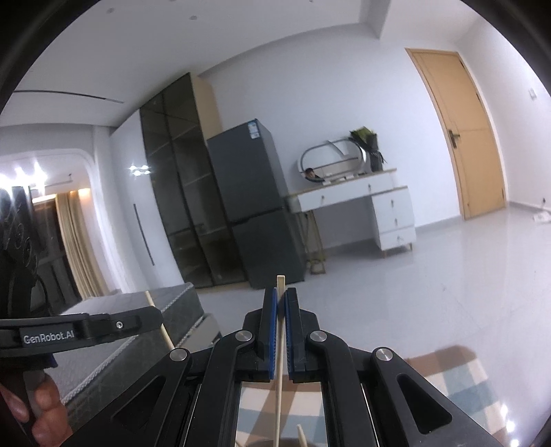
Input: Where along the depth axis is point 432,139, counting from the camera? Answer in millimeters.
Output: About 1657mm
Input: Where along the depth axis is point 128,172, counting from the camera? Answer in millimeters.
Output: About 1975mm
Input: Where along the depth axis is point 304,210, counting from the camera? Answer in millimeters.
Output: About 1649mm
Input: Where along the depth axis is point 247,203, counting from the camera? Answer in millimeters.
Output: About 1673mm
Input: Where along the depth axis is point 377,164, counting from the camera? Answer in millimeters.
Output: About 1756mm
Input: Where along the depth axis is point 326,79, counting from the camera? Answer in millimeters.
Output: About 1728mm
